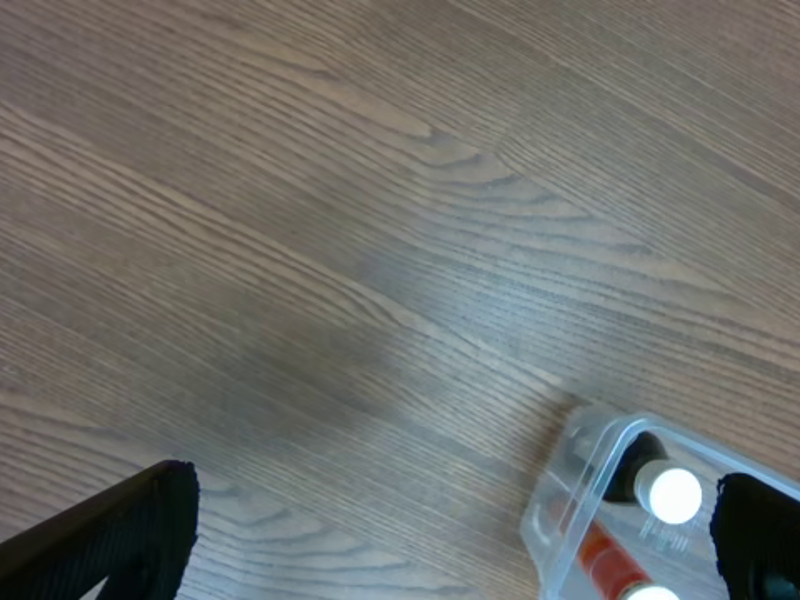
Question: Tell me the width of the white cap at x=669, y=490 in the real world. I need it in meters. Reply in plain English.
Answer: Best guess: 0.035 metres.

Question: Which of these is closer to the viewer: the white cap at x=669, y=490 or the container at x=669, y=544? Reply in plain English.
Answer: I'd say the white cap.

